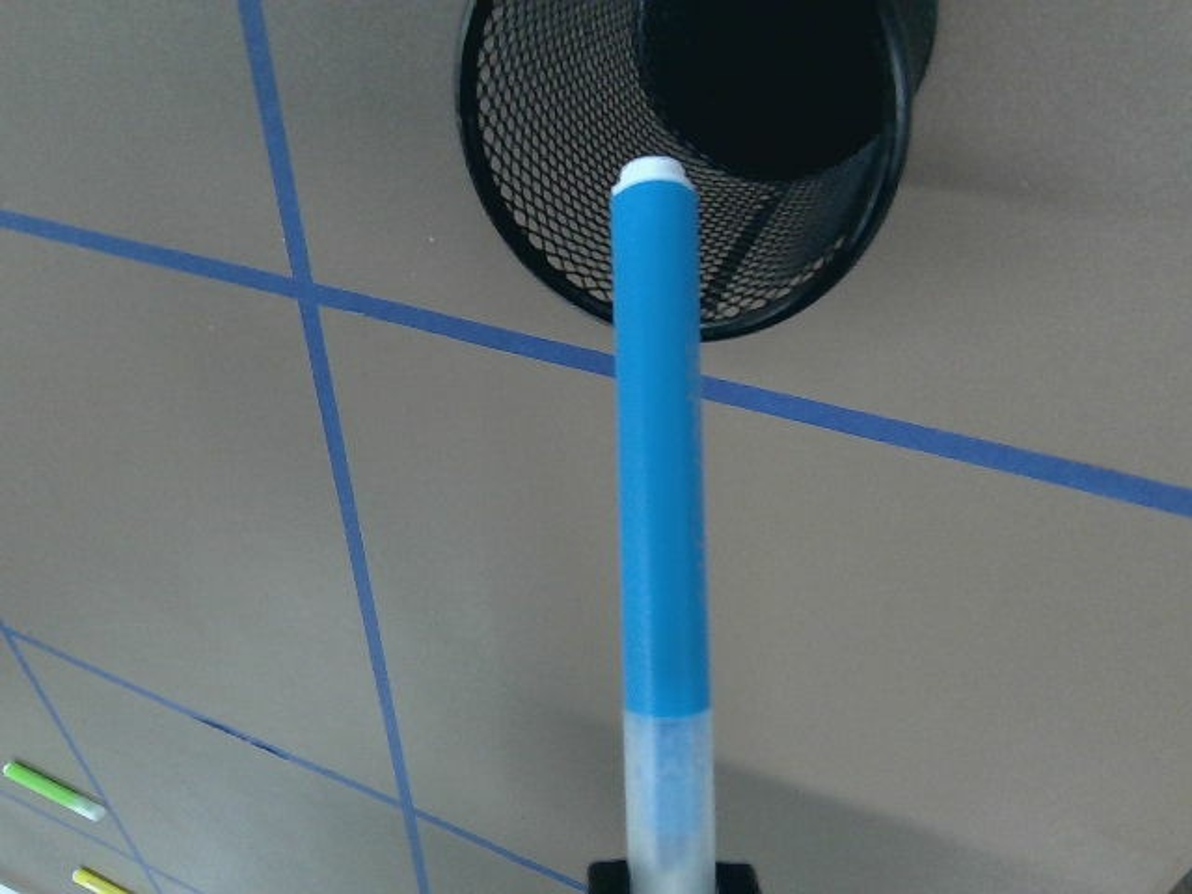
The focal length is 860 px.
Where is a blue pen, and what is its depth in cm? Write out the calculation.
Pixel: (656, 209)
Edges: (621, 526), (702, 524)
Size in the image = √((702 - 621)² + (526 - 524)²) = 81 px
Real size ≈ 1.3 cm
Depth = focal length · real size / size in the image = 860 · 1.3 / 81 = 13.8 cm
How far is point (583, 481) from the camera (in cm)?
36.2
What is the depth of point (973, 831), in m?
0.389
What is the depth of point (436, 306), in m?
0.340
